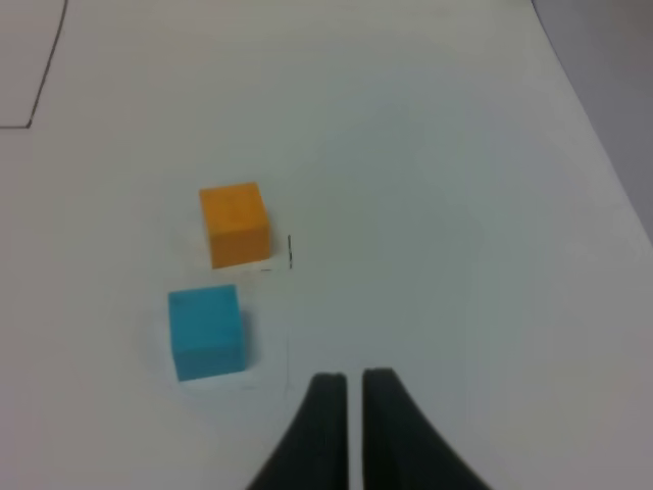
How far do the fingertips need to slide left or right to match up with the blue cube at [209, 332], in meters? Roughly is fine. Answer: 0.07 m to the left
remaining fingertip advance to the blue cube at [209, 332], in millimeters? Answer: 214 mm
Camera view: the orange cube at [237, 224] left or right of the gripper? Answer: Left
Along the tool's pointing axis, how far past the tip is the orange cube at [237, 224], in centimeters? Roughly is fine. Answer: 28 cm
